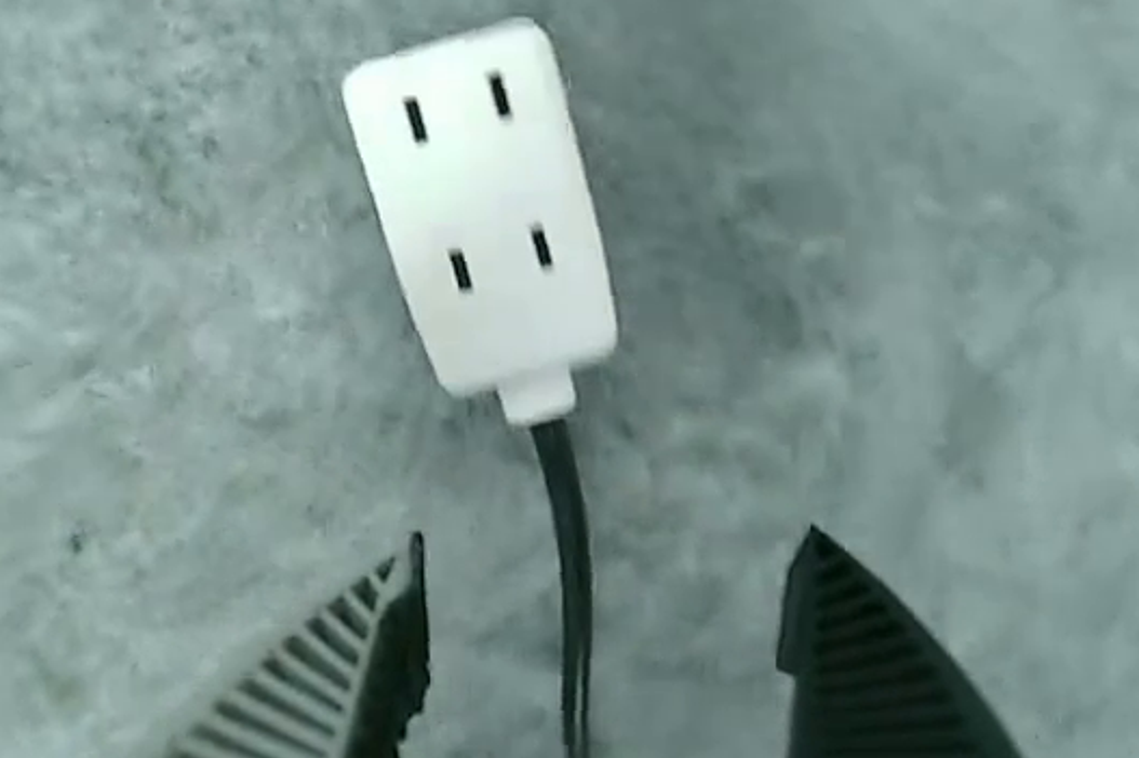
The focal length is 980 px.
Prompt: Quick check: width of the white outlet block in millimetres? Leave out the unit.
Response: 27

Prompt: How long is it, the white outlet block in millimetres? Leave out the unit.
Response: 51

